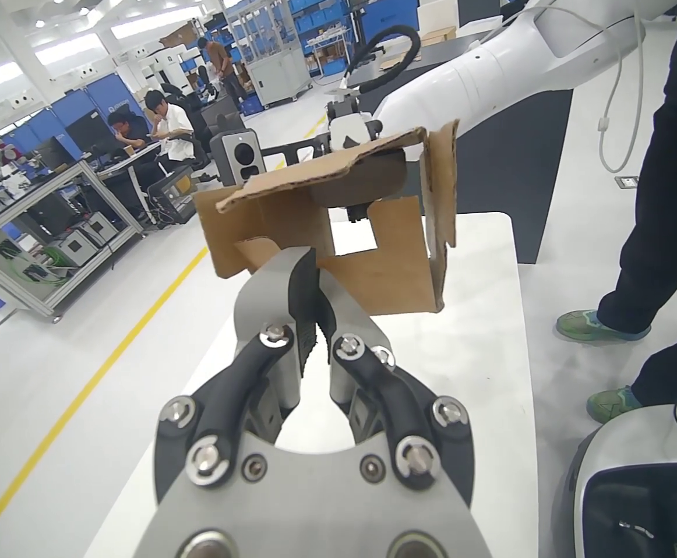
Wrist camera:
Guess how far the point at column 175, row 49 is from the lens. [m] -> 3.286 metres or so.
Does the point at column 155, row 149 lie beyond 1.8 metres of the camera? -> Yes.
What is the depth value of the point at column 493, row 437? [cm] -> It's about 36.5 centimetres away.
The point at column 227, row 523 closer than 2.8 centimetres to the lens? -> No.
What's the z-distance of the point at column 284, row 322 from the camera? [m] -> 0.096 metres.
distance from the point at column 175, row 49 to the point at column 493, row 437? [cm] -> It's about 494.6 centimetres.
